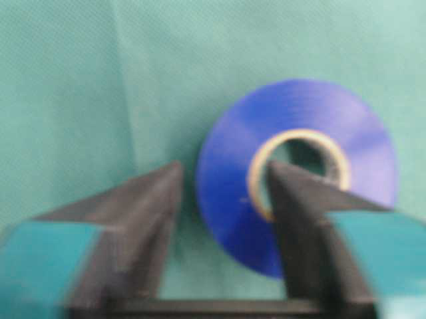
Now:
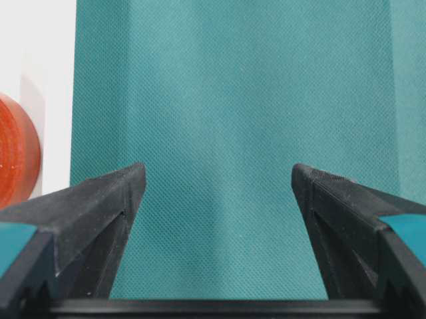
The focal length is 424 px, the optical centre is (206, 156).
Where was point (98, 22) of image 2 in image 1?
out of view
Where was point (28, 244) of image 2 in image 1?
on the gripper
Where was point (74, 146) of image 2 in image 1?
out of view
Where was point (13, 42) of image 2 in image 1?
out of view
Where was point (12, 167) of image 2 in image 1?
out of view
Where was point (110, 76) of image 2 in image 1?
out of view
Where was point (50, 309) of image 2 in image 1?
on the gripper
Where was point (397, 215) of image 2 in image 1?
on the gripper
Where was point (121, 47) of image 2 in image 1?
out of view
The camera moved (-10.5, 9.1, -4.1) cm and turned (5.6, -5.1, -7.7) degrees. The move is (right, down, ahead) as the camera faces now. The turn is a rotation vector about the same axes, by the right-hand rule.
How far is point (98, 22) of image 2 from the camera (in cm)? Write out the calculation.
Match in image 1: out of view, so can't triangulate
Depth ≈ 21.2 cm
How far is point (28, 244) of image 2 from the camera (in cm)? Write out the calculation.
Match in image 1: it moves with the camera, so can't triangulate
Depth ≈ 9.0 cm
